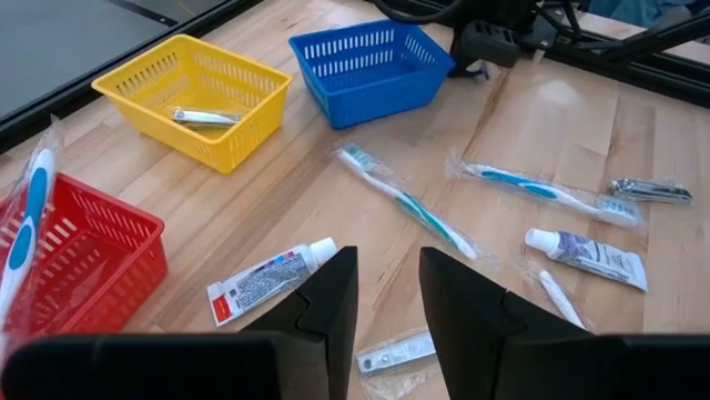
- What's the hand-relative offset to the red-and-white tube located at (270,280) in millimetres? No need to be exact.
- Roughly 77 millimeters to the left, 92 millimeters down and 139 millimeters forward.
